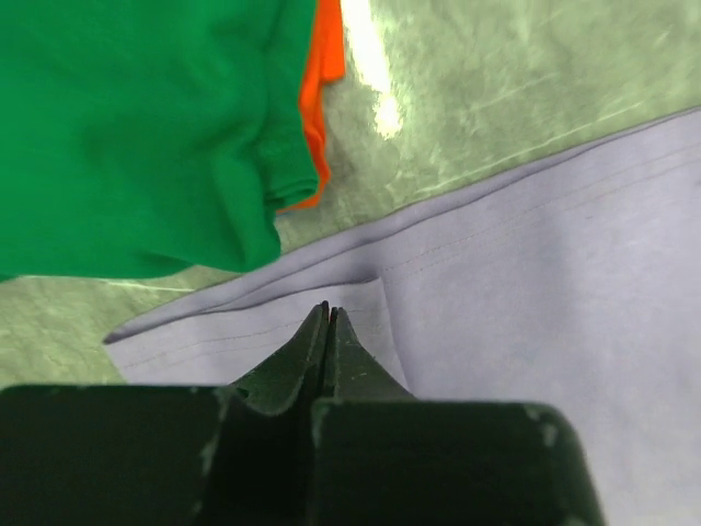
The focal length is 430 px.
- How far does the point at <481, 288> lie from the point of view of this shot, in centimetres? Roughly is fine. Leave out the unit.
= 18
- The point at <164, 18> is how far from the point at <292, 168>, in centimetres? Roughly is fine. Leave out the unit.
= 5
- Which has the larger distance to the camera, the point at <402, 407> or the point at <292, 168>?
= point at <292, 168>
